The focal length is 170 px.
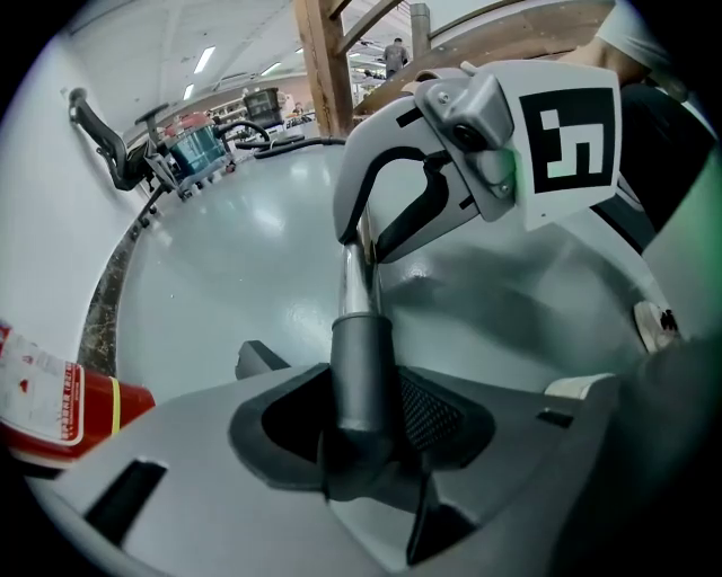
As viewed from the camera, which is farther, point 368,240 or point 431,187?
point 368,240

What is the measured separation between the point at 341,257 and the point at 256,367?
6.70 inches

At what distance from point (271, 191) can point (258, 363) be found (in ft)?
1.650

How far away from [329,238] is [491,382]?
0.921ft

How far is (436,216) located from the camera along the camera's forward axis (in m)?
0.121

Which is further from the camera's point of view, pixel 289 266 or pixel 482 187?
pixel 289 266

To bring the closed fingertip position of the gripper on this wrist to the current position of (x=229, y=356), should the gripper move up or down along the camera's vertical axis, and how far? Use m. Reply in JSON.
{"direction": "down", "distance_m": 0.033}

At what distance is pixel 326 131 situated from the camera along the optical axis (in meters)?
0.772

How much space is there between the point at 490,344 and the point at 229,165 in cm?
135.5

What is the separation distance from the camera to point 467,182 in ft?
0.307

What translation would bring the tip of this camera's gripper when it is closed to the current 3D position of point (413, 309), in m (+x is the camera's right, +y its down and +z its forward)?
(0.049, -0.027, 0.072)

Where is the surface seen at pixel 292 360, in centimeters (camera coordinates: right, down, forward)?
(-7.1, 7.7, 16.0)

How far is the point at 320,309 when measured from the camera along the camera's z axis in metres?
0.193

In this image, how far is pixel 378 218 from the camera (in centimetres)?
28.7

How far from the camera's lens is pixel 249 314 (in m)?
0.196

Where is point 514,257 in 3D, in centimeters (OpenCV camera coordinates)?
(23.7, -4.3, 20.9)

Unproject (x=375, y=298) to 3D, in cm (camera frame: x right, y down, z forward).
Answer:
(0.9, 0.8, 10.9)

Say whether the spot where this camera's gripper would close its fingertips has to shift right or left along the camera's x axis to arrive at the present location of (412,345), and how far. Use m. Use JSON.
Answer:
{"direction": "right", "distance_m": 0.042}

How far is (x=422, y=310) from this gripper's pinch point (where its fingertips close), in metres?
0.095

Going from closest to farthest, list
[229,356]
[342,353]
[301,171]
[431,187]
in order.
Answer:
[342,353]
[431,187]
[229,356]
[301,171]

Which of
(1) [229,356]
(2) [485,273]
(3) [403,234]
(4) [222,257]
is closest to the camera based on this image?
(3) [403,234]

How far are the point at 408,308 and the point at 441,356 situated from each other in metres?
0.061

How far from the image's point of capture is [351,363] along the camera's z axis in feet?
0.281

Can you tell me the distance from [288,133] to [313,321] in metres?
2.135

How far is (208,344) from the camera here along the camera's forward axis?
0.175 metres

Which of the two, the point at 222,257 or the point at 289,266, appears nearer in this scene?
the point at 289,266

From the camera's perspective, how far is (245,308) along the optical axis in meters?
0.203
